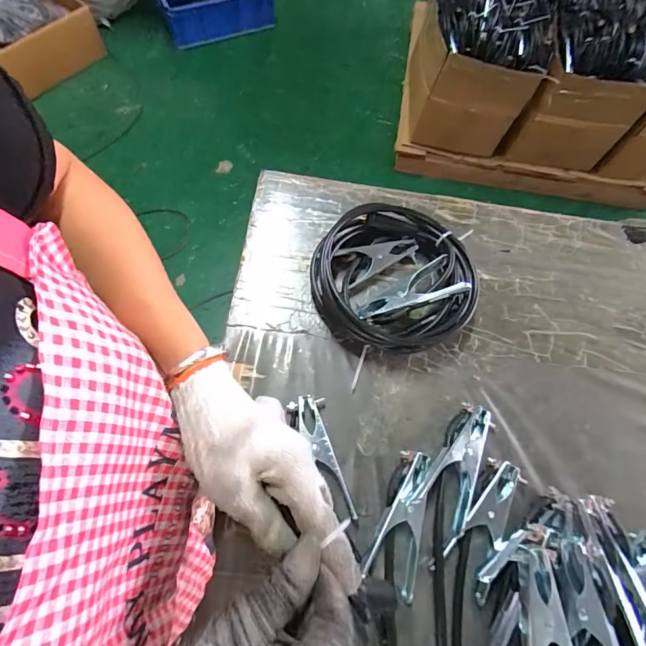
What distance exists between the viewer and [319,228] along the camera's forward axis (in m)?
0.580

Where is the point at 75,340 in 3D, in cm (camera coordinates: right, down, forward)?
(-11.8, 0.8, 19.9)

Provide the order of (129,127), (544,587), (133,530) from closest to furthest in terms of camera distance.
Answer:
(133,530), (544,587), (129,127)

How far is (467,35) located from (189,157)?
1042 millimetres

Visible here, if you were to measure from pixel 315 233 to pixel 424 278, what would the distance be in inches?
6.32

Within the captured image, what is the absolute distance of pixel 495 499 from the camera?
464mm

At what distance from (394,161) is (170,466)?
1464mm

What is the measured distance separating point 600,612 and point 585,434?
0.610ft

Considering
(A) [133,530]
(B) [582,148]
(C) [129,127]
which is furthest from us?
(C) [129,127]

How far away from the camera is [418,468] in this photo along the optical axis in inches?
18.52

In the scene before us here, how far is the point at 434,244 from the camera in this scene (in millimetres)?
554

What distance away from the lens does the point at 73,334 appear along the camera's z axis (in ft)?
0.656

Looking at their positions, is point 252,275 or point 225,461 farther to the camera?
point 252,275

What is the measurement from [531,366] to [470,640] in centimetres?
29.8

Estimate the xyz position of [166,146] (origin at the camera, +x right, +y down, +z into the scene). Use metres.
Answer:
(-0.622, -0.706, 1.610)

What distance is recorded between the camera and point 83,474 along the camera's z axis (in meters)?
0.198

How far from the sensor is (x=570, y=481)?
1.609 feet

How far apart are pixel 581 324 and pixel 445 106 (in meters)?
0.979

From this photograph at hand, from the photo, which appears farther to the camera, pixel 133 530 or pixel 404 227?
pixel 404 227

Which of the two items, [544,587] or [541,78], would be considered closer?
[544,587]

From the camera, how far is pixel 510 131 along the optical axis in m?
1.303

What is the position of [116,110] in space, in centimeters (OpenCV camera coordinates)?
(-81.8, -84.7, 159.3)

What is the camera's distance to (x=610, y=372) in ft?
1.758
